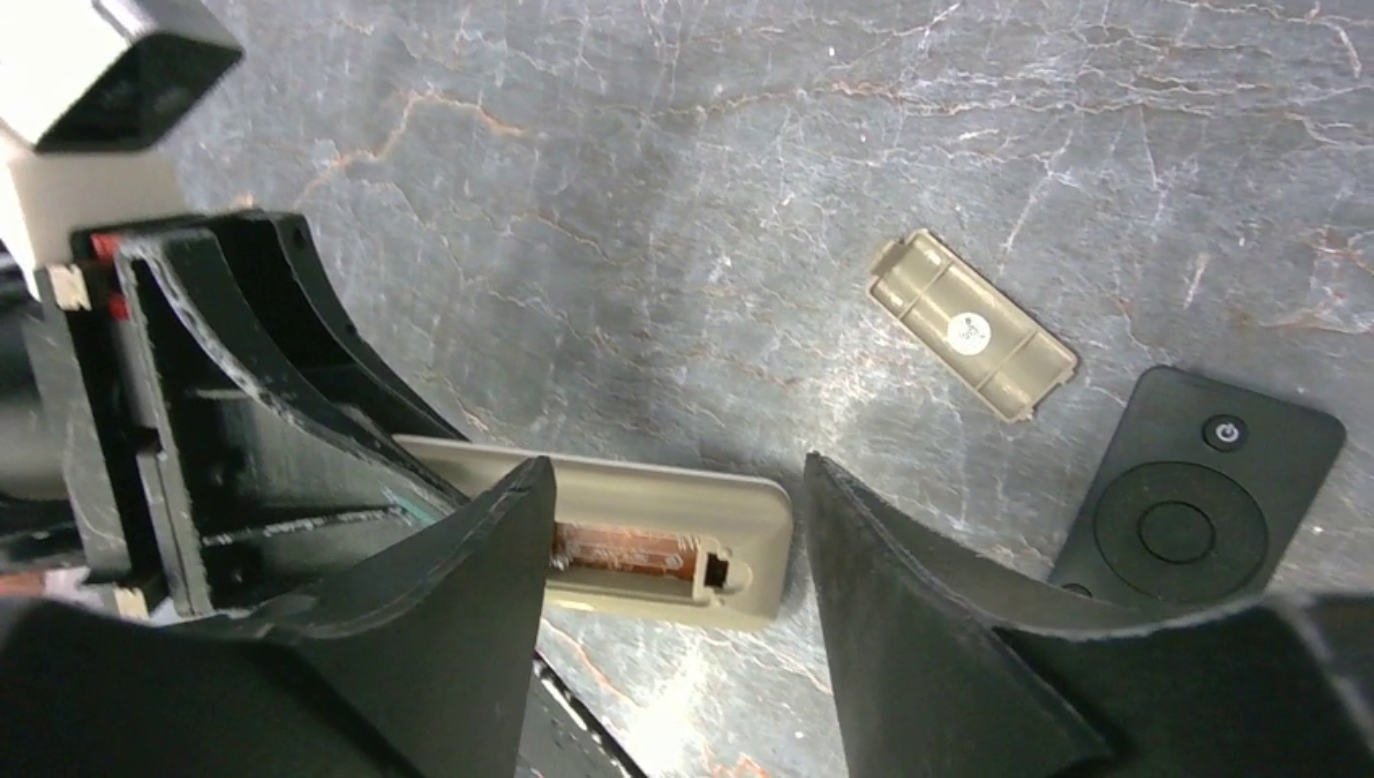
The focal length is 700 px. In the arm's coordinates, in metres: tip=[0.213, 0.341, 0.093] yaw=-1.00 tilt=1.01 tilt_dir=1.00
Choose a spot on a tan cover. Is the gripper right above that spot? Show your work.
Tan cover: at (972, 329)
Spot straight below the gripper: (825, 443)
Gap right in the image ≈ 0.044 m
Gap up in the image ≈ 0.033 m
Image right, in the arm's axes = (cos(yaw), sin(yaw)) = (cos(-1.00), sin(-1.00)) = (0.540, -0.841)
Image up, in the arm's axes = (-sin(yaw), cos(yaw)) = (0.841, 0.540)
Move = gap right × image right + gap up × image up = 0.044 × (0.540, -0.841) + 0.033 × (0.841, 0.540) = (0.052, -0.019) m
Target = tip + move = (0.213, 0.341) + (0.052, -0.019) = (0.265, 0.322) m
Distance to move = √(0.052² + (-0.019)²) = 0.055 m
Lined up (within 0.02 m)? 0.055 ≥ 0.02, so no
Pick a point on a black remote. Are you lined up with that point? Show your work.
Black remote: at (1198, 516)
Spot straight below the gripper: (825, 443)
Gap right in the image ≈ 0.094 m
Gap up in the image ≈ -0.013 m
Image right, in the arm's axes = (cos(yaw), sin(yaw)) = (cos(-1.00), sin(-1.00)) = (0.540, -0.841)
Image up, in the arm's axes = (-sin(yaw), cos(yaw)) = (0.841, 0.540)
Move = gap right × image right + gap up × image up = 0.094 × (0.540, -0.841) + (-0.013) × (0.841, 0.540) = (0.040, -0.086) m
Target = tip + move = (0.213, 0.341) + (0.040, -0.086) = (0.253, 0.255) m
Distance to move = √(0.040² + (-0.086)²) = 0.095 m
Lined up (within 0.02 m)? 0.095 ≥ 0.02, so no
